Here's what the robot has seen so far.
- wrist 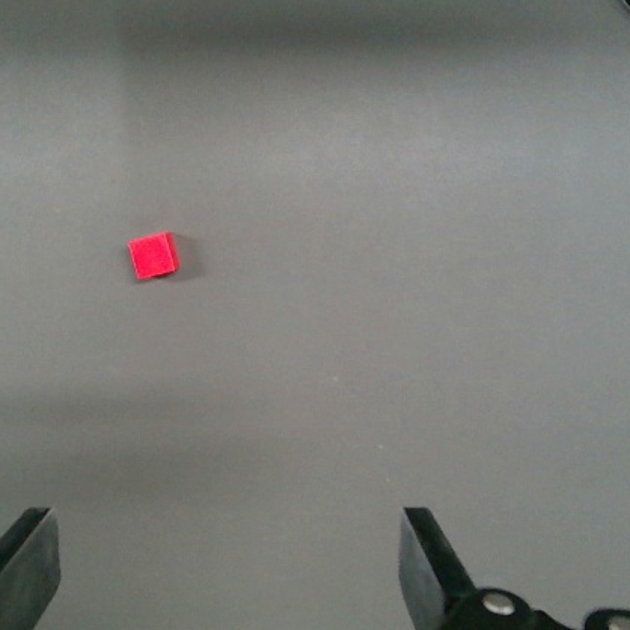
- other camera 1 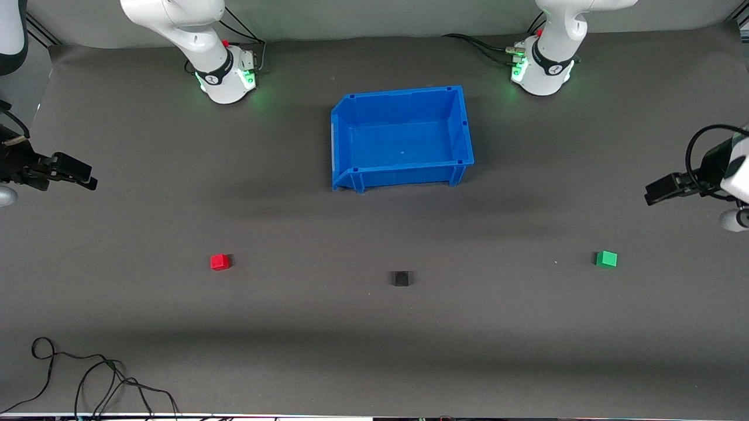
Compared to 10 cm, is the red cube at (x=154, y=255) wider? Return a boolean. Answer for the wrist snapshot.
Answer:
False
